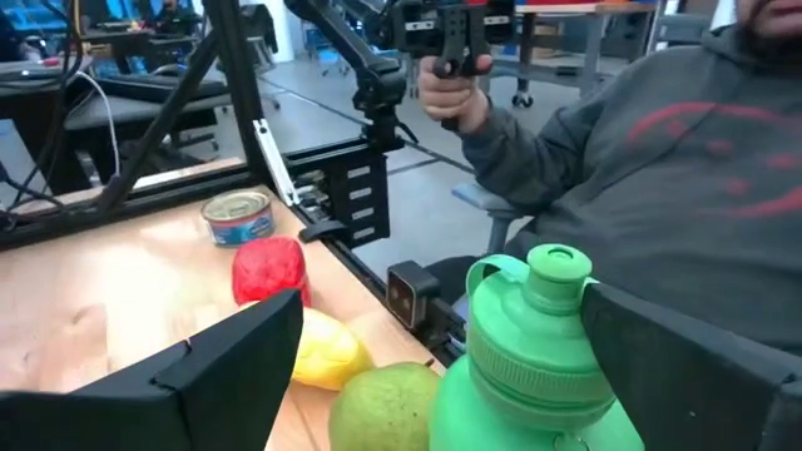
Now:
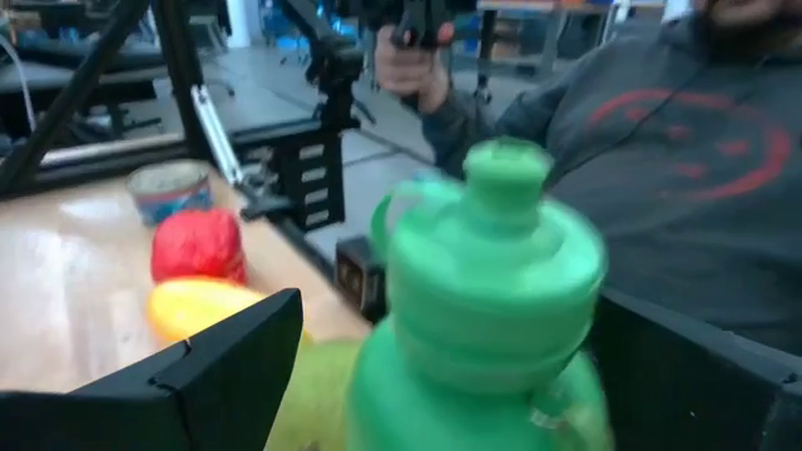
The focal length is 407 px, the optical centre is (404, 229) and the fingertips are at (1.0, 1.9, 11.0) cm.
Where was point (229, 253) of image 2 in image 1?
[296, 277]
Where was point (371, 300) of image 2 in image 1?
[420, 319]
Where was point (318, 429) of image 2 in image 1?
[389, 444]
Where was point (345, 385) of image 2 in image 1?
[422, 410]
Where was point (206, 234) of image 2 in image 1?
[276, 261]
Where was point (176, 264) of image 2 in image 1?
[253, 288]
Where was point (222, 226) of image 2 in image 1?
[289, 253]
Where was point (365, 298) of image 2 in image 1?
[414, 318]
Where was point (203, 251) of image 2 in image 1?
[275, 276]
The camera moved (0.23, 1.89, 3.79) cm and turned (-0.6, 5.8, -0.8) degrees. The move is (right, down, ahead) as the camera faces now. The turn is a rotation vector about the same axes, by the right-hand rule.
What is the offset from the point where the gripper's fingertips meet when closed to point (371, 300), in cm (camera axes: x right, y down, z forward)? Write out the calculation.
Match in image 1: (420, 319)
Lens distortion: small
Without the rotation = (420, 319) rotated by (0.6, -5.8, 0.8) degrees = (378, 315)
Parallax in y = 315 - 300 = 15 px
Pixels from centre = 315 - 229 = 86 px
Depth = (focal length × move down - pixels from centre × move ahead) / parallax = (407 × 1.89 - 86 × 3.79) / 15 = (769.23 - 325.94) / 15 = 443.29 / 15 = 29.6 cm
Right of the camera = (x - centre x) × depth / focal length = (371 - 404) × 29.6 / 407 = -2.4 cm
Down from the camera = (y - centre y) × depth / focal length = (300 - 229) × 29.6 / 407 = 5.2 cm
Offset = (right, down, depth) - fingertips = (-2.4, 5.2, 29.6) - (1.0, 1.9, 11.0) = (-3.4, 3.3, 18.6) cm
Would closing now pinch that exact spot? no
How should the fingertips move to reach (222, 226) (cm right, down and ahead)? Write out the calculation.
Match in image 1: (289, 253)
Lens distortion: small
Without the rotation = (289, 253) rotated by (0.6, -5.8, 0.8) degrees = (243, 248)
Parallax in y = 248 - 226 = 22 px
Pixels from centre = 248 - 229 = 19 px
Depth = (focal length × move down - pixels from centre × move ahead) / parallax = (407 × 1.89 - 19 × 3.79) / 22 = (769.23 - 72.01) / 22 = 697.22 / 22 = 31.7 cm
Right of the camera = (x - centre x) × depth / focal length = (222 - 404) × 31.7 / 407 = -14.2 cm
Down from the camera = (y - centre y) × depth / focal length = (226 - 229) × 31.7 / 407 = -0.2 cm
Offset = (right, down, depth) - fingertips = (-14.2, -0.2, 31.7) - (1.0, 1.9, 11.0) = (-15.2, -2.1, 20.7) cm
Would closing now pinch that exact spot? no
